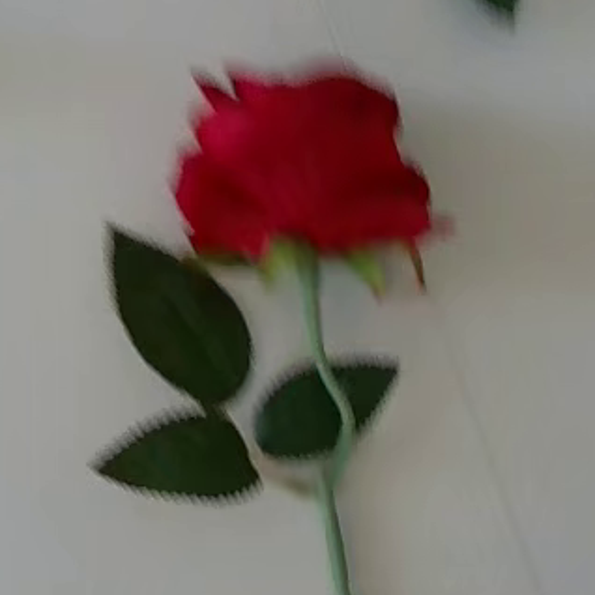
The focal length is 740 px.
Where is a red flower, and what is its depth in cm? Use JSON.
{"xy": [322, 159], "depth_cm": 21.7}
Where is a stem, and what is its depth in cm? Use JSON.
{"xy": [309, 275], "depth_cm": 26.0}
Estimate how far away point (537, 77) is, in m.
0.304
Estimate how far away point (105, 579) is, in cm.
25.9
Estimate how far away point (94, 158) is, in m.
0.270
